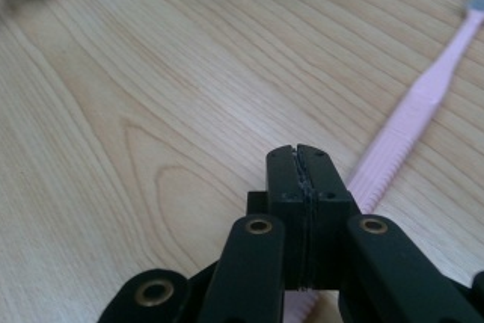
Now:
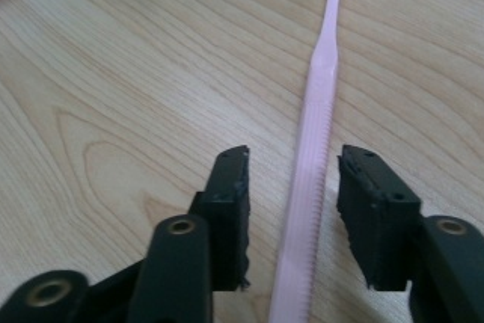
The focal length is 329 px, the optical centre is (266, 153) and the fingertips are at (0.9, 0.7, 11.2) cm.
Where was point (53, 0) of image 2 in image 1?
out of view
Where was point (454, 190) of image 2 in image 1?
out of view
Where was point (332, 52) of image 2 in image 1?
[441, 82]
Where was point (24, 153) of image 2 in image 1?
[87, 169]
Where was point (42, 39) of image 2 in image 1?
[110, 38]
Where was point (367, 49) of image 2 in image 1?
out of view
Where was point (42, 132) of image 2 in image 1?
[108, 146]
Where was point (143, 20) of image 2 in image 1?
[225, 26]
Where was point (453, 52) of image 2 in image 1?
out of view
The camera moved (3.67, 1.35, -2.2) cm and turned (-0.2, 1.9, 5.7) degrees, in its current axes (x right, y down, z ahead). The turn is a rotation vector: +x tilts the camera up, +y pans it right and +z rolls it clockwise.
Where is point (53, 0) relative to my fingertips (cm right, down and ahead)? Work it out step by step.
Match in image 1: out of view, so can't triangulate
Depth by eye ≈ 20.0 cm
Right of the camera ≈ -13.1 cm
Down from the camera ≈ -9.4 cm
From the fingertips = (right, down, depth) - fingertips = (-13.1, -9.4, 20.0) - (0.9, 0.7, 11.2) = (-14.0, -10.1, 8.8) cm
Would closing now pinch that exact spot? no
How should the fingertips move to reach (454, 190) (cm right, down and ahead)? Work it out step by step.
Match in image 1: out of view, so can't triangulate
Depth by eye ≈ 11.9 cm
Right of the camera = (x - centre x) × depth / focal length = (454 - 266) × 11.9 / 329 = 6.8 cm
Down from the camera = (y - centre y) × depth / focal length = (190 - 153) × 11.9 / 329 = 1.3 cm
From the fingertips = (right, down, depth) - fingertips = (6.8, 1.3, 11.9) - (0.9, 0.7, 11.2) = (5.9, 0.6, 0.7) cm
Would closing now pinch that exact spot? no
